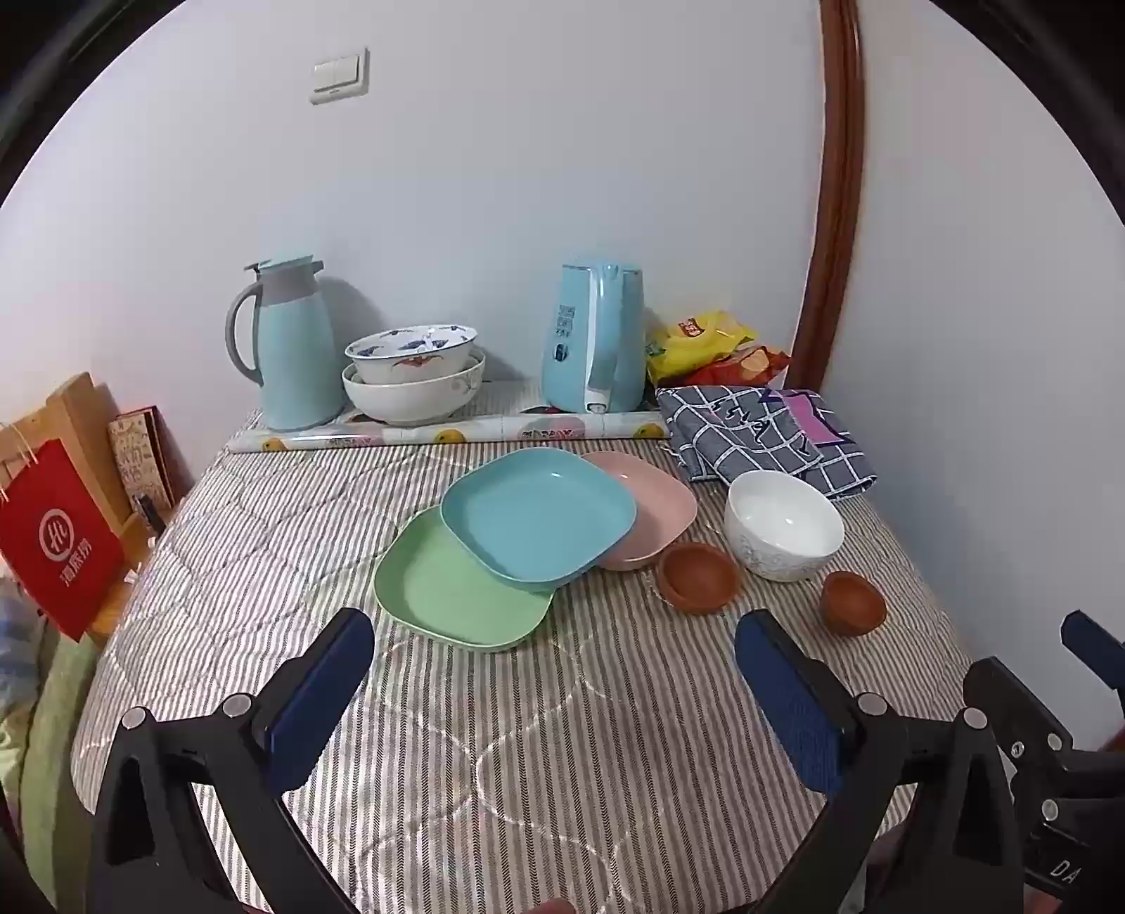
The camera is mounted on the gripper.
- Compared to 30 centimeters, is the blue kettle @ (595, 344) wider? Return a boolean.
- False
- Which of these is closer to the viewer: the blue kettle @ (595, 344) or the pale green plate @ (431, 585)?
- The pale green plate sits closer.
